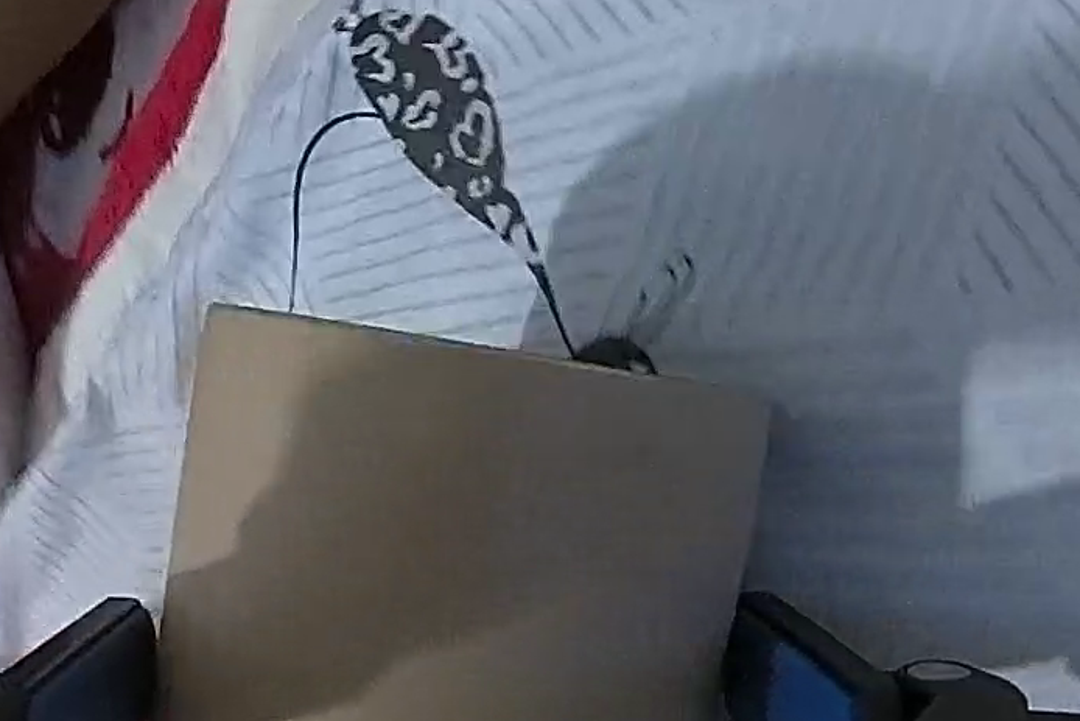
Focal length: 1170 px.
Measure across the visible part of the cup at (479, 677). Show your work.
Physical size: about 5.9 cm
Endpoints: (160, 626), (715, 715)
Size in pixels = sqrt((715 - 160)^2 + (715 - 626)^2) = 562 px
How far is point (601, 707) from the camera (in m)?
0.111
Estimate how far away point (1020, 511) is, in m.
0.131
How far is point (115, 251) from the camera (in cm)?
32.4
